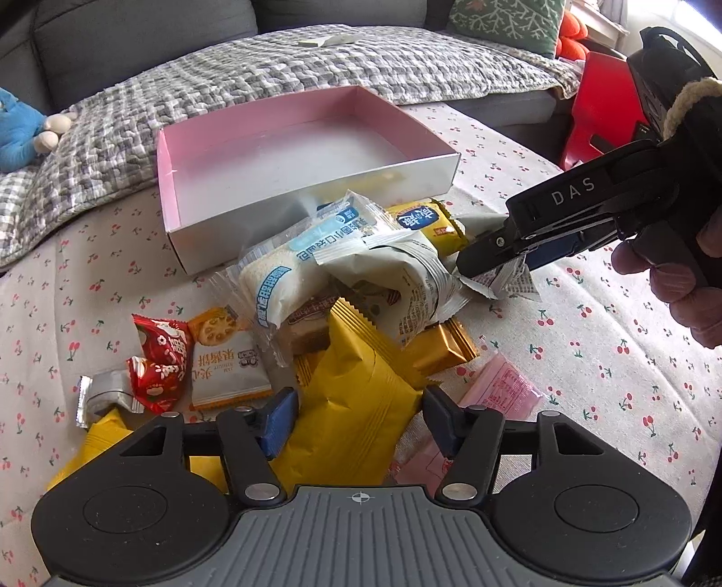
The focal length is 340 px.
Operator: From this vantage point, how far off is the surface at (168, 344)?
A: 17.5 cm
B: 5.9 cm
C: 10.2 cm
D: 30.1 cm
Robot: A
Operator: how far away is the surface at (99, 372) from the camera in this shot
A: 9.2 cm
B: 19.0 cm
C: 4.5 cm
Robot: B
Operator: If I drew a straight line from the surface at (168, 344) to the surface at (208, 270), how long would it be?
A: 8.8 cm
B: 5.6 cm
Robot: A
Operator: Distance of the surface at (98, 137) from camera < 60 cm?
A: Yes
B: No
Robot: A
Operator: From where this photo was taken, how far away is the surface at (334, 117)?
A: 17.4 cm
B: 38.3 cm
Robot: B
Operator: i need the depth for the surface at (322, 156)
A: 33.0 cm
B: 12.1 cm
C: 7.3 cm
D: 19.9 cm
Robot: A
